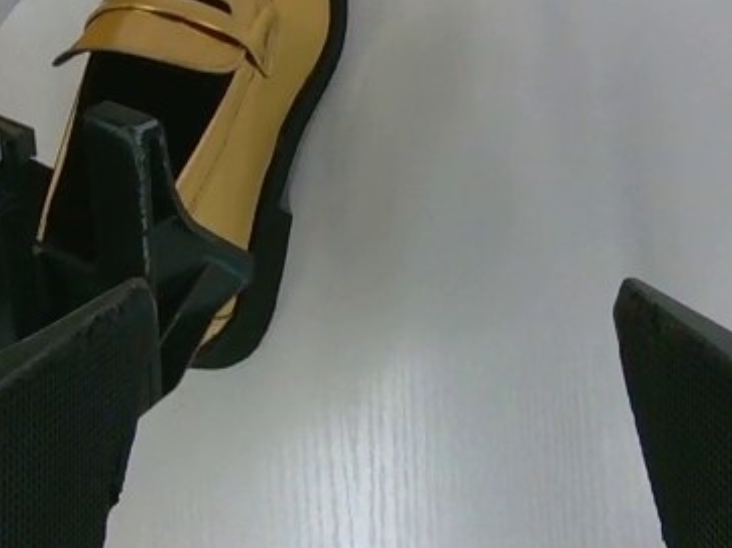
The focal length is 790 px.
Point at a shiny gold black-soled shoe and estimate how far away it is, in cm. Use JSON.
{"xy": [216, 37], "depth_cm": 31.9}
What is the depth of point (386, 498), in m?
0.337
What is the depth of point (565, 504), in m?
0.315
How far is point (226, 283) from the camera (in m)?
0.292
